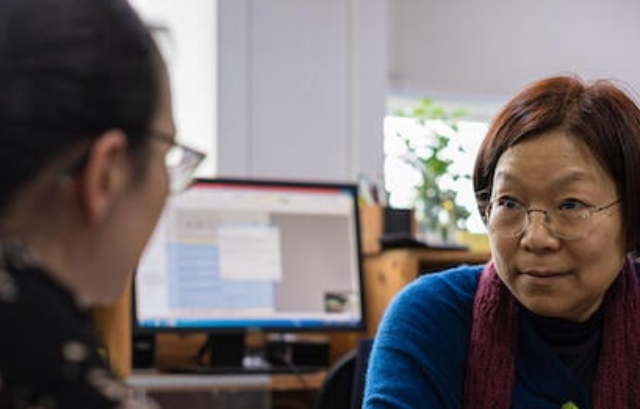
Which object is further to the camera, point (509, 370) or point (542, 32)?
point (542, 32)

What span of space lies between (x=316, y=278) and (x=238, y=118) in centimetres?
59

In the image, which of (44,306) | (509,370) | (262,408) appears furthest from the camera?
(262,408)

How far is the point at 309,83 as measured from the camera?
12.5 feet

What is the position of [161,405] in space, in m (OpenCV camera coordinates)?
(-0.35, 0.44, 2.97)

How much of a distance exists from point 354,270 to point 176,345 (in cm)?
48

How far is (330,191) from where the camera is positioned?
3382mm

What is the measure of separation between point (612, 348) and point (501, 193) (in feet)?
0.80

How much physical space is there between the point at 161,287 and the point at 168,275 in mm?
34

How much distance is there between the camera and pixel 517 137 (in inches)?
68.8

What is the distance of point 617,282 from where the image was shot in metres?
1.82

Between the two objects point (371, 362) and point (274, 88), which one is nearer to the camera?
point (371, 362)

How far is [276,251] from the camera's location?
328cm

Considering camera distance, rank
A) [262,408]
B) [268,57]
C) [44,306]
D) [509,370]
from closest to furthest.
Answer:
[44,306] < [509,370] < [262,408] < [268,57]

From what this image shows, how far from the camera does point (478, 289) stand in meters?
1.82

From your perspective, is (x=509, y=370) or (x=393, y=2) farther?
(x=393, y=2)

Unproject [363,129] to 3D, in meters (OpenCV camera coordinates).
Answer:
(0.12, -0.21, 3.84)

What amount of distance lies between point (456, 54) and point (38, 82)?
347cm

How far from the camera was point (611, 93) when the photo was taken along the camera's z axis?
1783 millimetres

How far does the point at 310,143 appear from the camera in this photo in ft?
12.4

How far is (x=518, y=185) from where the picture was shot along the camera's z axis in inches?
68.8

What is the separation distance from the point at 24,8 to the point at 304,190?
101 inches

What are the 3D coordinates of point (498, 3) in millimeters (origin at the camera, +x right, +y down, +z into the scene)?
(546, -613, 4227)
